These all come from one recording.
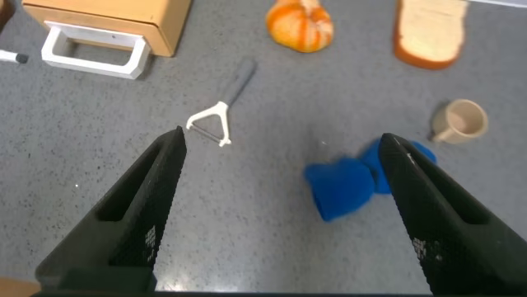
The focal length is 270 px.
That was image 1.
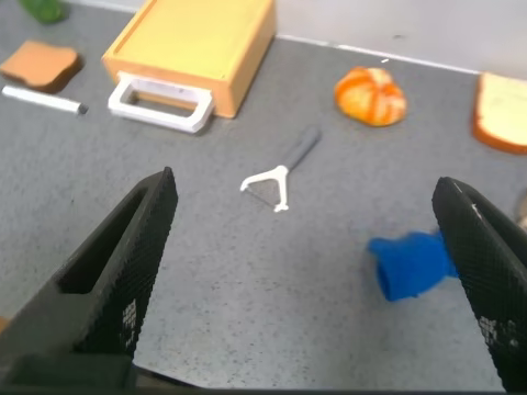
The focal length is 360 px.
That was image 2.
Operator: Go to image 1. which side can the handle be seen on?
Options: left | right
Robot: left
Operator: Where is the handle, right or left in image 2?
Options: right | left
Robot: left
